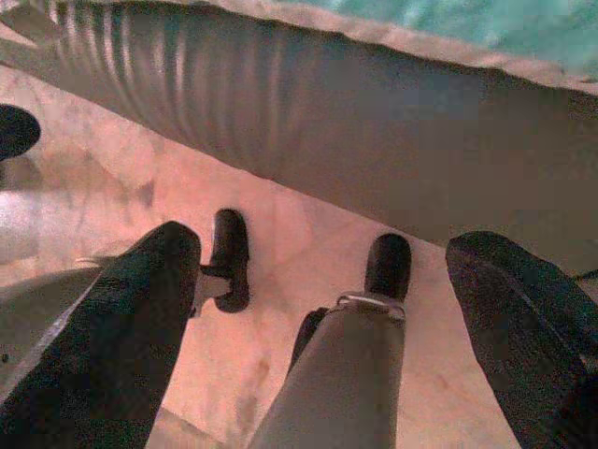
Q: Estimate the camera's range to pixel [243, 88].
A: 21.8 centimetres.
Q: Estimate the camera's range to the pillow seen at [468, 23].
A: 13.1 centimetres.
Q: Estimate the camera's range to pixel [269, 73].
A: 20.5 centimetres.
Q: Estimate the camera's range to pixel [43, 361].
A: 5.5 centimetres.
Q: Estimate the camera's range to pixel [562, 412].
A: 6.0 centimetres.
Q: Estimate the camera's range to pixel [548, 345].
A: 6.2 centimetres.
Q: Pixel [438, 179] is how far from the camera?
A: 19.7 centimetres.
